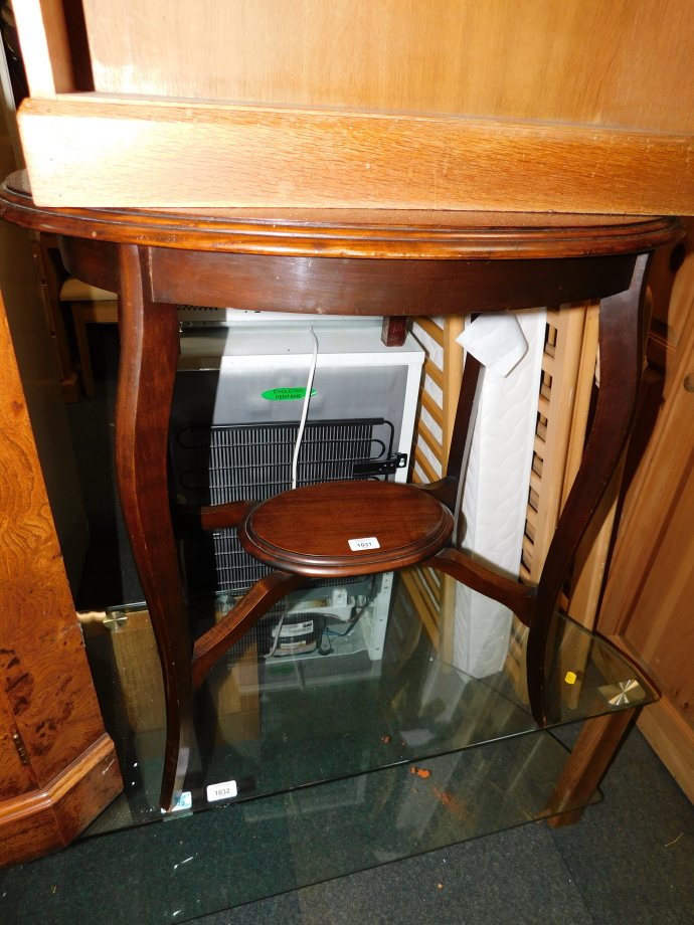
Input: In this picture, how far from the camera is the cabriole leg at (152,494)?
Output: ~101.7 cm.
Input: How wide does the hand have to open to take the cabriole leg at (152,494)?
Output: ~5.5 cm.
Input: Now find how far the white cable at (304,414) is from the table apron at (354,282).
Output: ~60.8 cm.
